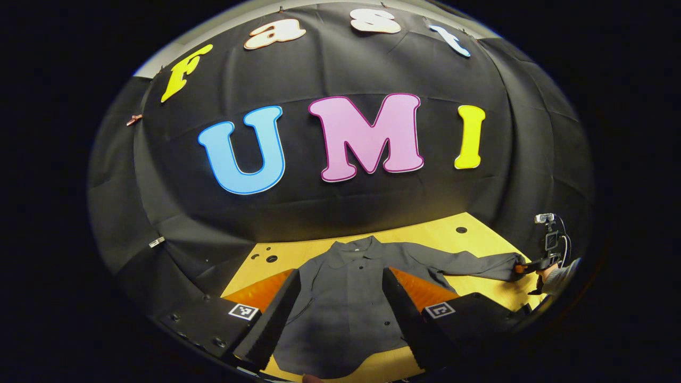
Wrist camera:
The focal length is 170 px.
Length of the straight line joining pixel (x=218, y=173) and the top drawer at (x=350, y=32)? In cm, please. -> The camera can't see the top drawer from here.
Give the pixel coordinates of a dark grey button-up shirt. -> (x=346, y=282)
